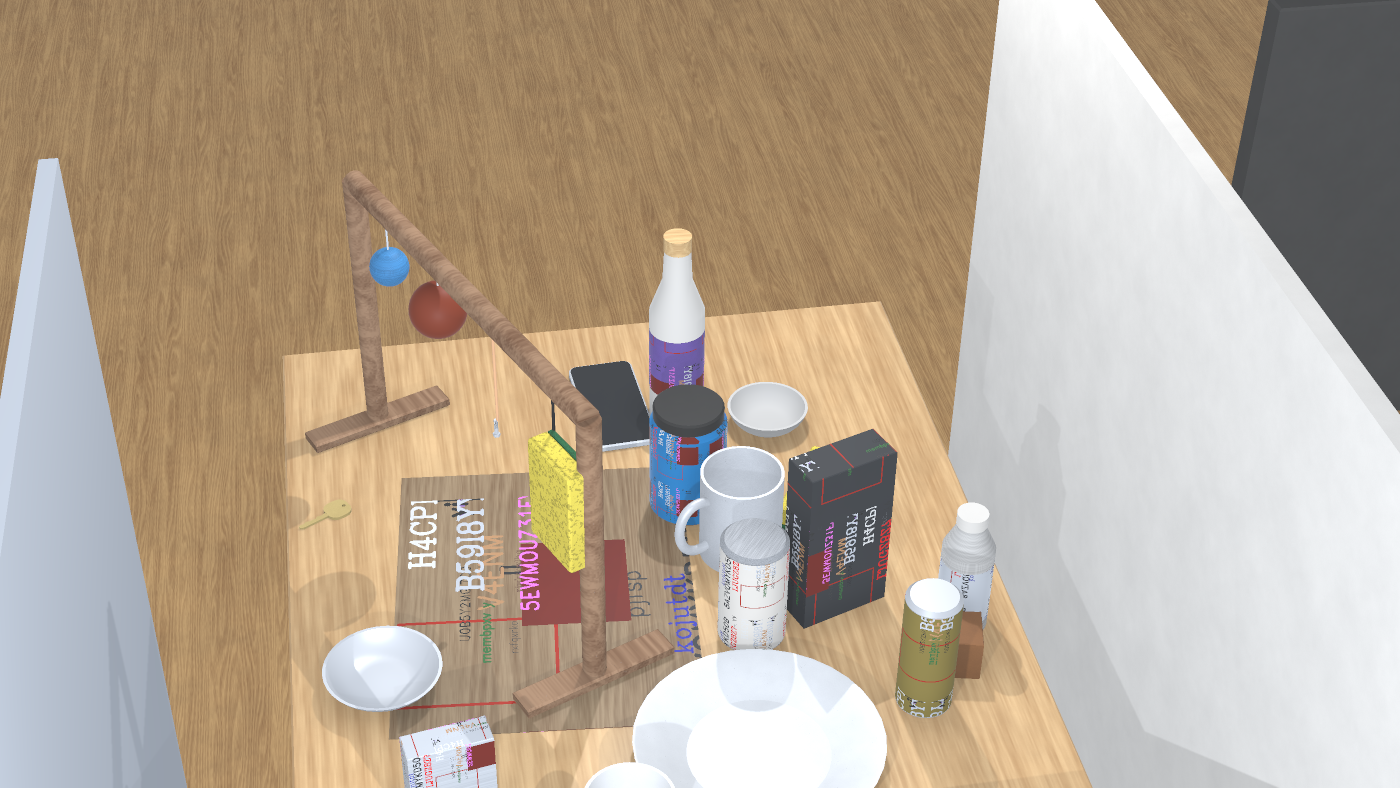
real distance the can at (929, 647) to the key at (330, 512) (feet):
2.2
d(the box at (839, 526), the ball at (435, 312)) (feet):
1.4
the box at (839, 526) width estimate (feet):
0.3
